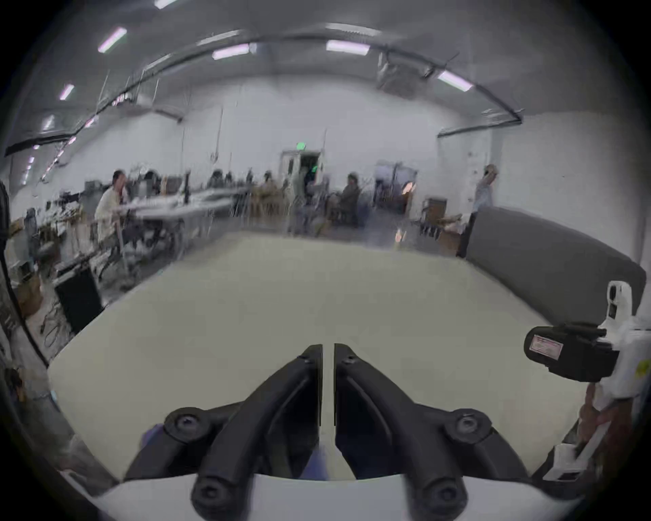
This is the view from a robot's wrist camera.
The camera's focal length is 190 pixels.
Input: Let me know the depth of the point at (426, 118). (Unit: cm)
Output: Roughly 564.5cm.
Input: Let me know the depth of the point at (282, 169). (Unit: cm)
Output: Roughly 641.7cm.
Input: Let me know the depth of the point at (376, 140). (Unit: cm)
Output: Roughly 610.8cm.
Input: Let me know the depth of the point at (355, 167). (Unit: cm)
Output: Roughly 649.2cm.
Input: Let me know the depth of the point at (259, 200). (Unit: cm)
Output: Roughly 452.0cm.
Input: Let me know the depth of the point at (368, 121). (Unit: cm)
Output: Roughly 582.6cm.
